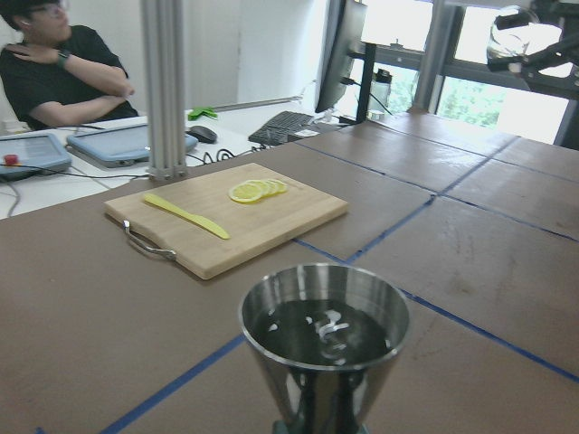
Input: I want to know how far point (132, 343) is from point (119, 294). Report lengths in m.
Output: 0.086
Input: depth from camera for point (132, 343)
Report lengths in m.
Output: 0.429
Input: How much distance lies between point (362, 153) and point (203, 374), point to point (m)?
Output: 0.841
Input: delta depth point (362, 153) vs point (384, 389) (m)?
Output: 0.713
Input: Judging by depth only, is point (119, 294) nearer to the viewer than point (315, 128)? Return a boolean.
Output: True
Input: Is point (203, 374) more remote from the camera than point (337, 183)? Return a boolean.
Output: False
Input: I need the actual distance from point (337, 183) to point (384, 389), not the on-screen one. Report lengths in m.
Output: 0.545
